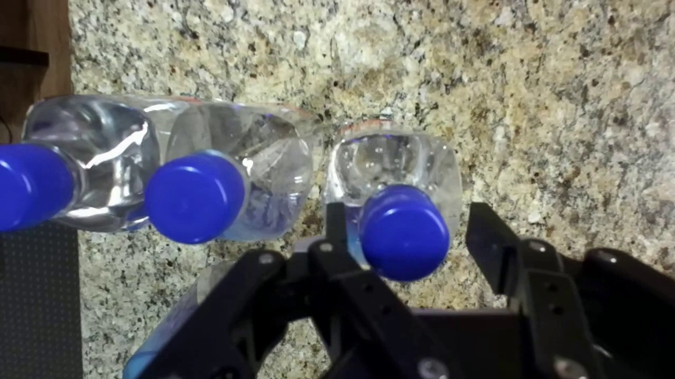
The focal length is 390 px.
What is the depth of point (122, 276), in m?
0.33
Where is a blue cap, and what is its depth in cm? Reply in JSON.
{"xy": [405, 234], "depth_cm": 12.4}
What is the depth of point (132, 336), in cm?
34.7
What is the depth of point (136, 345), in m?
0.35
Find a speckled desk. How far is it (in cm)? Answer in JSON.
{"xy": [554, 106], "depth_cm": 29.0}
